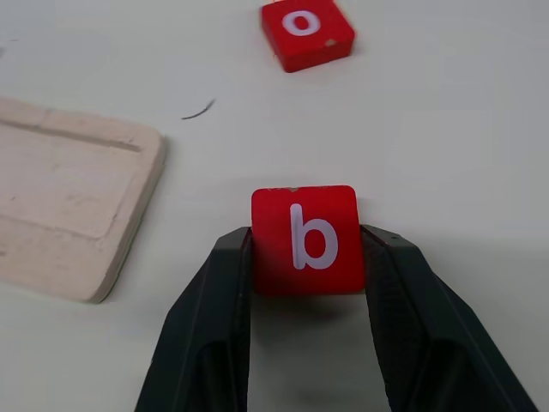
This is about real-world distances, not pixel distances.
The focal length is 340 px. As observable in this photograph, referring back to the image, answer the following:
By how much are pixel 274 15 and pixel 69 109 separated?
8.9cm

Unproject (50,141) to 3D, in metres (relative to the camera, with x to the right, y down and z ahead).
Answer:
(-0.080, -0.024, 0.122)

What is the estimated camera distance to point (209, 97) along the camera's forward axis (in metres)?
0.133

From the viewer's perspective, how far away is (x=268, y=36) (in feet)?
0.450

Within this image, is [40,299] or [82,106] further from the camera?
[82,106]

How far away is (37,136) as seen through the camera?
0.123 meters

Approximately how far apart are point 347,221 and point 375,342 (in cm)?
3.2

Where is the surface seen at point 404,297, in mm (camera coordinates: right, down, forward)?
(26, 18, 66)

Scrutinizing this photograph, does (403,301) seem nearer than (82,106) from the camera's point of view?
Yes

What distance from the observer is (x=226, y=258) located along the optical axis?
76 millimetres

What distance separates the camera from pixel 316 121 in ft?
0.424

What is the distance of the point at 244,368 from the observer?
69 mm

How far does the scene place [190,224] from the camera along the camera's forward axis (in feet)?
0.371

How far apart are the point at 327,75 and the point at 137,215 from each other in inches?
3.58

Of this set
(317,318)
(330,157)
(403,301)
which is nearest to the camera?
(403,301)

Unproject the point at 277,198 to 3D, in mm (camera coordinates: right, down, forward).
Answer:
(2, -2, 96)

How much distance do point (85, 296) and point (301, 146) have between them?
3.40 inches

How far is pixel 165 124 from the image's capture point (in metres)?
0.128

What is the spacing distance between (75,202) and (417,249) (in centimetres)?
10.6

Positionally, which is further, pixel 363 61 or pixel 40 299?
pixel 363 61

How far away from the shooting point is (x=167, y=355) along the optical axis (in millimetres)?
59

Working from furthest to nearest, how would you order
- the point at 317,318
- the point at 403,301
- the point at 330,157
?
the point at 330,157
the point at 317,318
the point at 403,301

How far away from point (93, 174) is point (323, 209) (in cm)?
8.0
